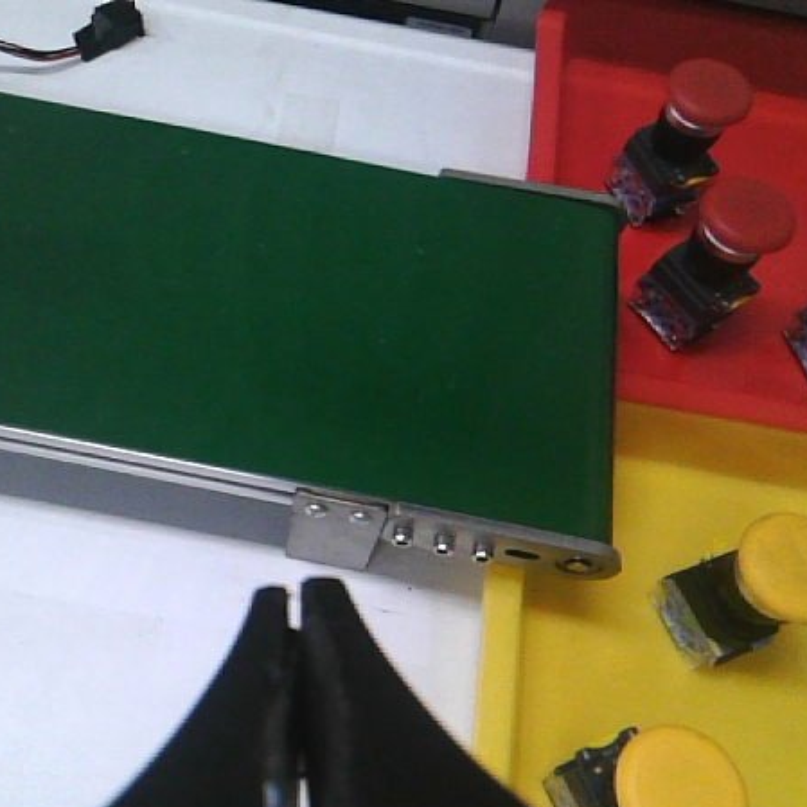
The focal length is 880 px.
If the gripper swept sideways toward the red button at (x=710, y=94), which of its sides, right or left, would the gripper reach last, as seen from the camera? Right
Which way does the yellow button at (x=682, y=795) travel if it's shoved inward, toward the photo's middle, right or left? Left
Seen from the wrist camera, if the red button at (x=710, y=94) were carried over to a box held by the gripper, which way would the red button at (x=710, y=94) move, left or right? Left
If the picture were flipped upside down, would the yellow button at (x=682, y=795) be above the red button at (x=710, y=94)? Yes
